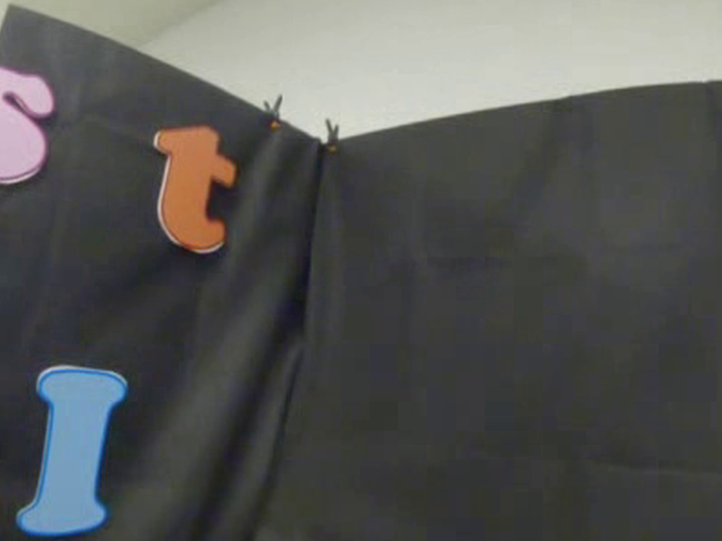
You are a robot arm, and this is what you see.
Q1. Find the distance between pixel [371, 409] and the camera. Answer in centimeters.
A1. 93.6 centimeters

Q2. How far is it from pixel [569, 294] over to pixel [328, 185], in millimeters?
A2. 530 millimeters

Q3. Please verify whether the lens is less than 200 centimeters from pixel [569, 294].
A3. yes

